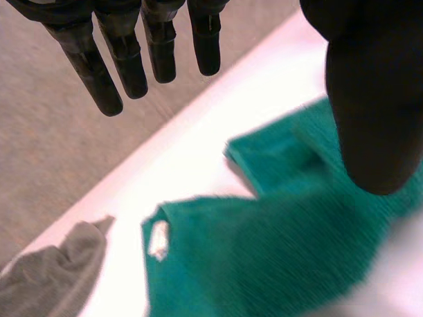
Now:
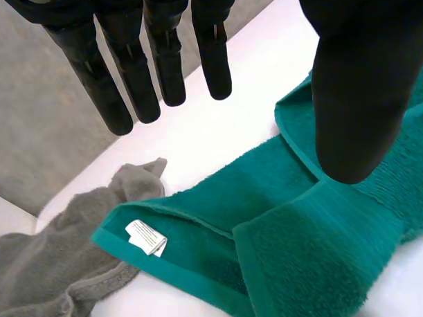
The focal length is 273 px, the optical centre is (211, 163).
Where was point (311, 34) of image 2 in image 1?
[247, 100]
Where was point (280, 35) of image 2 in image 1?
[226, 100]
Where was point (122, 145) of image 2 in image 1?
[85, 202]
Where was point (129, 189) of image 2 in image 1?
[72, 247]
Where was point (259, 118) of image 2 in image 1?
[192, 177]
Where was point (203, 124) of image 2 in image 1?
[151, 182]
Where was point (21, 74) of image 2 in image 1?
out of view
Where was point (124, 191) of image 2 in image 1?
[68, 249]
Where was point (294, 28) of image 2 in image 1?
[237, 94]
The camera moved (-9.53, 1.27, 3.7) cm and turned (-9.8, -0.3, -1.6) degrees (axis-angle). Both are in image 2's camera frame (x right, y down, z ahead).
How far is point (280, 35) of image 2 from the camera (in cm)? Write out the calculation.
Match in image 1: (226, 100)
Lens distortion: small
With the camera's turn undone = (226, 100) rotated by (9.8, 0.3, 1.6) degrees = (231, 49)
Disparity in x = 231 - 280 = -49 px
Pixels from centre = 231 - 211 = 20 px
Depth = (focal length * move right - pixels from centre * move ahead) / disparity = (273 * (-9.53) - 20 * 3.7) / (-49) = (-2601.69 - 74) / (-49) = -2675.69 / (-49) = 54.6 cm
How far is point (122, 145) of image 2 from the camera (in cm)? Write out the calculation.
Match in image 1: (85, 202)
Lens distortion: small
With the camera's turn undone = (85, 202) rotated by (9.8, 0.3, 1.6) degrees = (87, 152)
Disparity in x = 87 - 122 = -35 px
Pixels from centre = 87 - 211 = -124 px
Depth = (focal length * move right - pixels from centre * move ahead) / disparity = (273 * (-9.53) - (-124) * 3.7) / (-35) = (-2601.69 - (-458.8)) / (-35) = -2142.89 / (-35) = 61.2 cm
